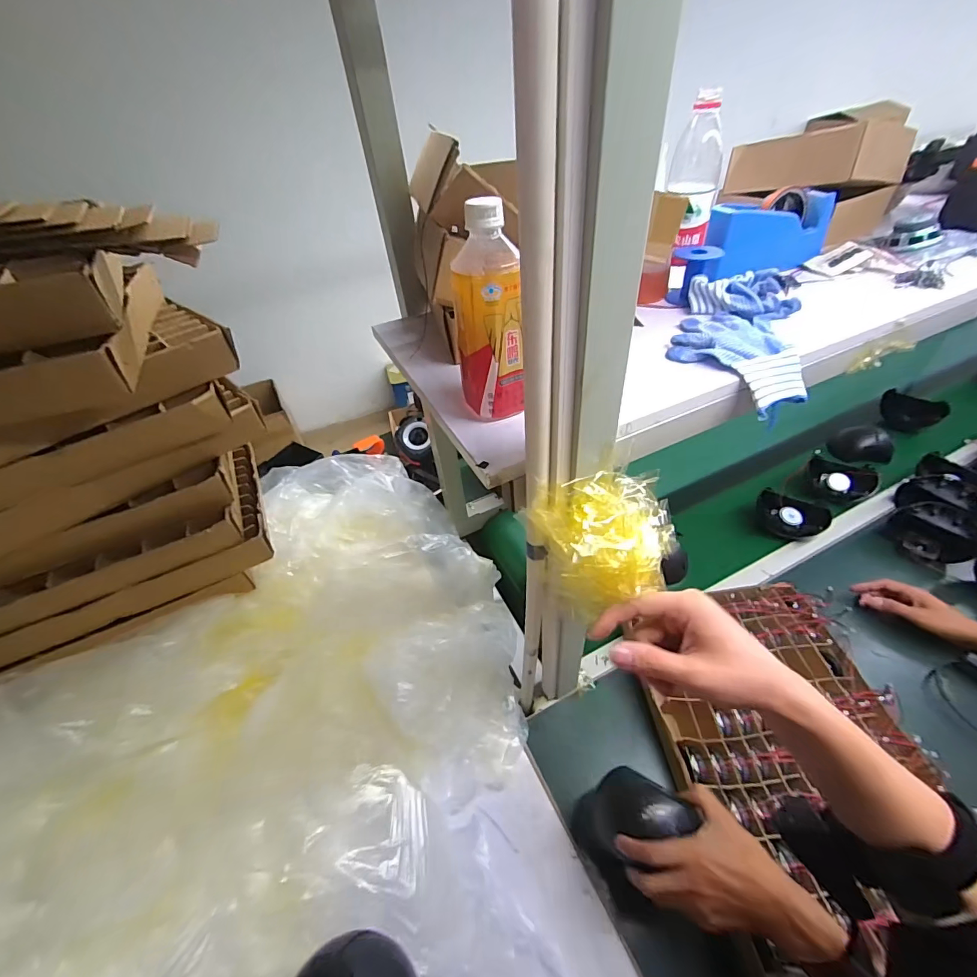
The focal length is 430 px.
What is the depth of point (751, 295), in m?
0.537
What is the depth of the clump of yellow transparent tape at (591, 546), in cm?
36.1
